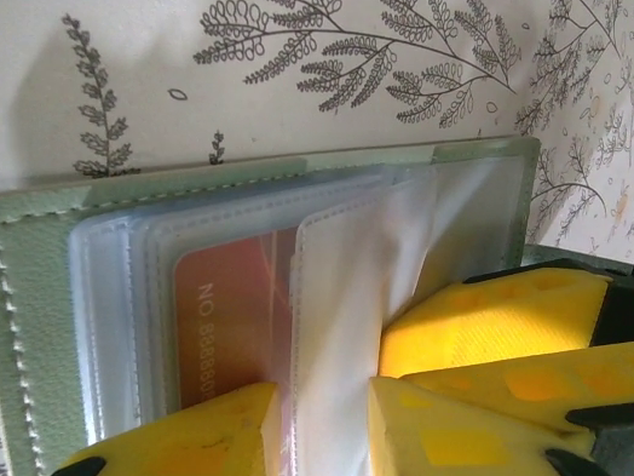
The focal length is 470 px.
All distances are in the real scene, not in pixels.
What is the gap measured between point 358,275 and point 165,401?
49 mm

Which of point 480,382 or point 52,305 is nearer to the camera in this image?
point 52,305

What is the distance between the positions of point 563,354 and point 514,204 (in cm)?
8.0

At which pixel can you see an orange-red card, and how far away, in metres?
(228, 320), 0.082 metres

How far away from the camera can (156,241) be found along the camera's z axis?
0.069m

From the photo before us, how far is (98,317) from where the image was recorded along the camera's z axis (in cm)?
7.3

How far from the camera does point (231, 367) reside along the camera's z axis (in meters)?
0.085

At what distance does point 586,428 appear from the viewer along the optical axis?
3.06 inches

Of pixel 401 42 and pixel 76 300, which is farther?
pixel 401 42

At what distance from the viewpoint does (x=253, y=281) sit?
8.3 centimetres

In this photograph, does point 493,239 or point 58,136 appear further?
point 493,239

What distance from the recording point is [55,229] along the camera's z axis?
0.068 m

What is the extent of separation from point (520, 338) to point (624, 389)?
1.66 inches

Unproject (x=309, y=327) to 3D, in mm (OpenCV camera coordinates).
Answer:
(-2, 18, 98)

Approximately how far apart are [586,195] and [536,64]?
0.094 meters

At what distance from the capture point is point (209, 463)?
0.064 meters

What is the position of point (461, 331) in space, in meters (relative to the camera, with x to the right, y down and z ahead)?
(0.039, 0.025, 0.127)

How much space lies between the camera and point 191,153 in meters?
0.081
